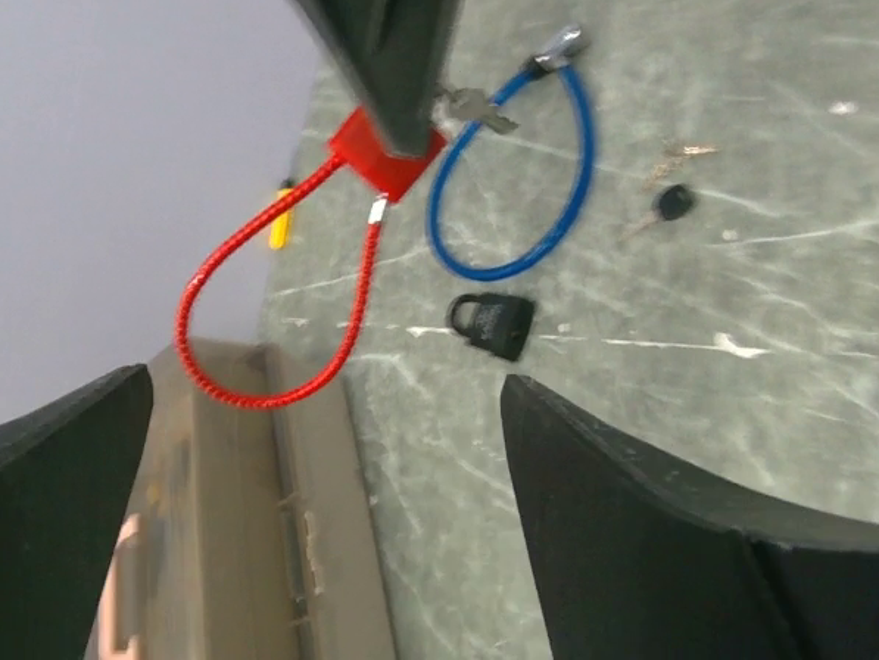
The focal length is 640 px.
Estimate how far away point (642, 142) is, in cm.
53.0
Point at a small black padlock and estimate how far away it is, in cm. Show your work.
Location: (493, 329)
Edges: (480, 348), (498, 293)
Size in pixels = √((498 - 480)² + (348 - 293)²) = 58 px
True size ≈ 5.1 cm
Distance from the camera = focal length × true size / size in pixels = 640 × 5.1 / 58 = 56.3 cm
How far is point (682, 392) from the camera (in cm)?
45.9
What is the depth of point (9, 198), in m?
0.661
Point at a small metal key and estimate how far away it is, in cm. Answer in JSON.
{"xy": [676, 199], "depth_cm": 49.3}
